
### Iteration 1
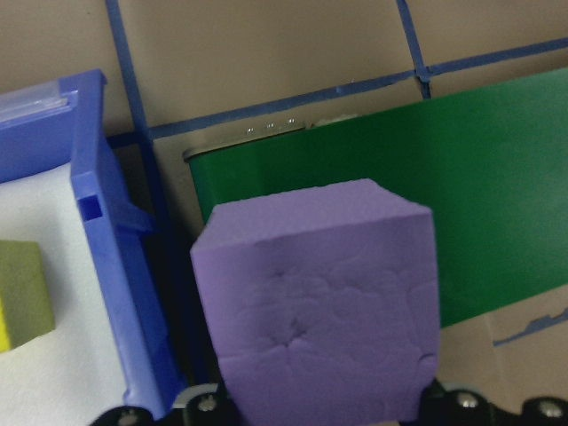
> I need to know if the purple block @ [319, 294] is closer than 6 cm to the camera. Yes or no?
no

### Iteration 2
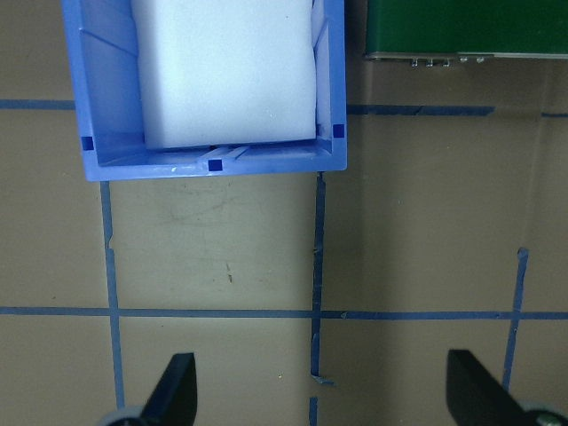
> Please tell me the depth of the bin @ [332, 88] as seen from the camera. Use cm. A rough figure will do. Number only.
31
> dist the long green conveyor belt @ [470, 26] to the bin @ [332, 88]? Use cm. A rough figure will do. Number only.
15
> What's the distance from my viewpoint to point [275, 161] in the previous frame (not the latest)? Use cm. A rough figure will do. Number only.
26
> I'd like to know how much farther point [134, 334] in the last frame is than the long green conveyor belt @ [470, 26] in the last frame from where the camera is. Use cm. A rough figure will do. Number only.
14
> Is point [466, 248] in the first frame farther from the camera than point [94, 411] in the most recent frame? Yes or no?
no
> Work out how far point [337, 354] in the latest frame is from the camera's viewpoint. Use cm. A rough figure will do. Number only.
50
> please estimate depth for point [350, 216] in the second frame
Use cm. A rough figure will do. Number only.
47
